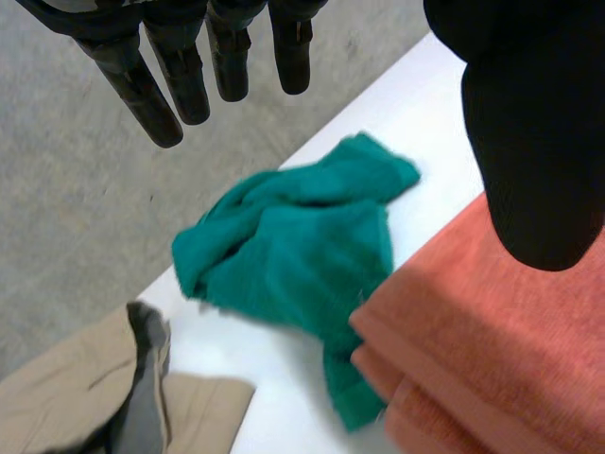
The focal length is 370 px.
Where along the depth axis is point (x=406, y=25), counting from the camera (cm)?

64.5 cm

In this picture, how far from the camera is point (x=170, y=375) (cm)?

31.4 cm

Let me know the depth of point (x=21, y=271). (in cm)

53.1 cm

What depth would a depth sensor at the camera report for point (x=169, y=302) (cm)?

45.8 cm

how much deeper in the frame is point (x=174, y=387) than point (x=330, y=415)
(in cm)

9.1 cm

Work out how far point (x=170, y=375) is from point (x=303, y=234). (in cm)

17.1 cm

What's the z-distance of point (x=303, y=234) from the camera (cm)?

27.0 cm

